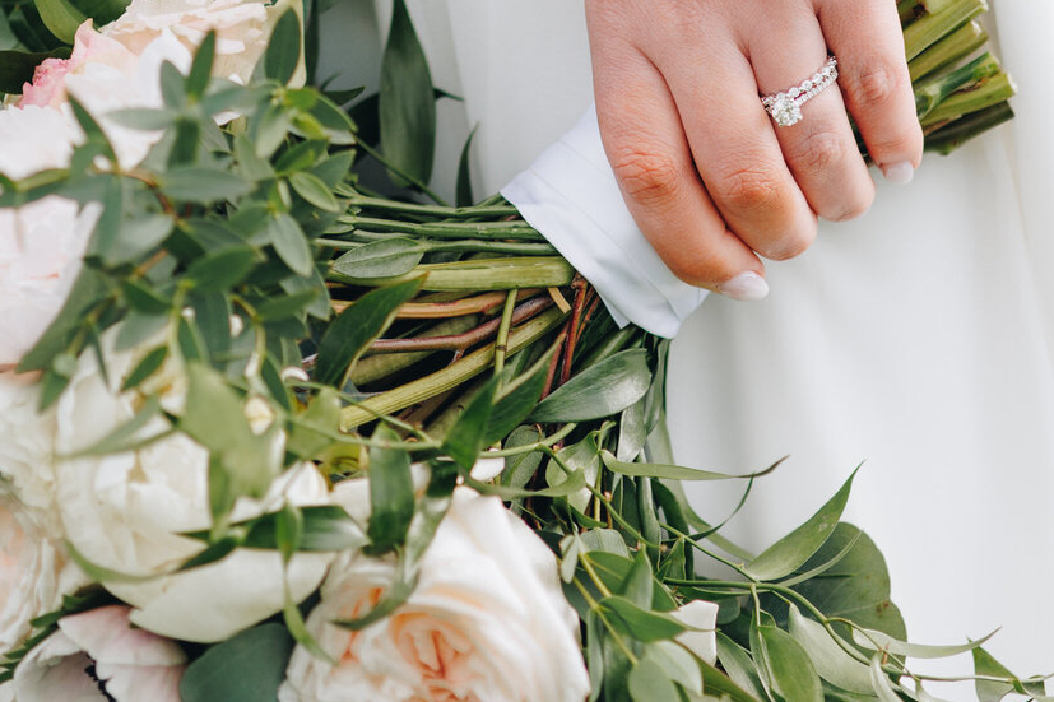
Say the depth of the white rose at x=449, y=670. In inches, please. Just the number. Answer: 28.0
Depth reading at the point at x=960, y=548, in inches? Just the number. Answer: 32.9
If I'm looking through this camera, how far away is the white ribbon wrap, in inches? Just the number. Answer: 31.6
Tell me the distance between the camera and the point at x=588, y=493. In inches, please. Just the number. Answer: 30.1
